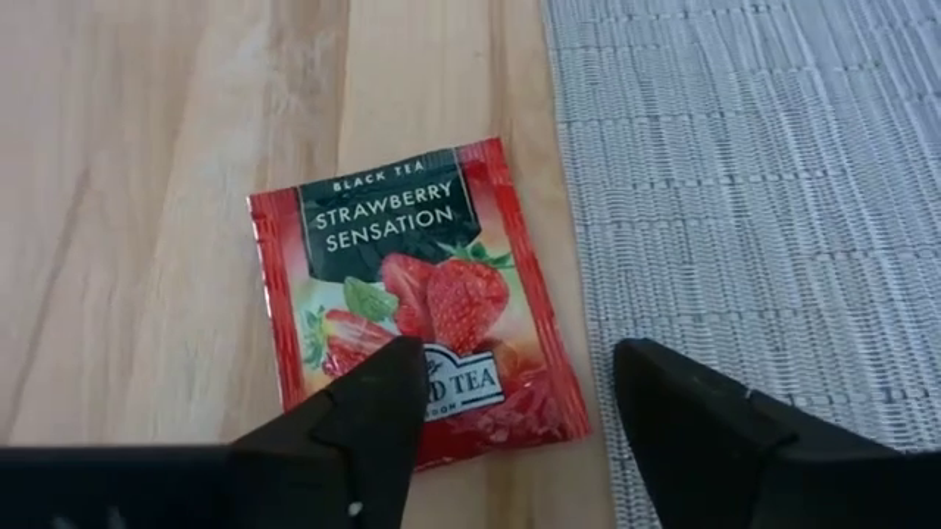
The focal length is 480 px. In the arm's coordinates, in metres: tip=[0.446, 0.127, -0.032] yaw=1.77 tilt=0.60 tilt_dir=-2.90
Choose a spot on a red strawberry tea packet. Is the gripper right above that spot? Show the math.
Red strawberry tea packet: at (419, 300)
Spot straight below the gripper: (521, 345)
Offset right in the picture ≈ -0.024 m
Offset up in the picture ≈ 0.010 m
Picture right, in the arm's axes = (cos(yaw), sin(yaw)) = (cos(1.77), sin(1.77)) = (-0.198, 0.980)
Picture up, in the arm's axes = (-sin(yaw), cos(yaw)) = (-0.980, -0.198)
Move = offset right * picture right + offset up * picture up = -0.024 * (-0.198, 0.980) + 0.010 * (-0.980, -0.198) = (-0.005, -0.025) m
Target = tip + move = (0.446, 0.127) + (-0.005, -0.025) = (0.441, 0.102) m
Length of the move = sqrt((-0.005)^2 + (-0.025)^2) = 0.025 m
Lined up (within 0.02 m)? 0.025 >= 0.02, so no
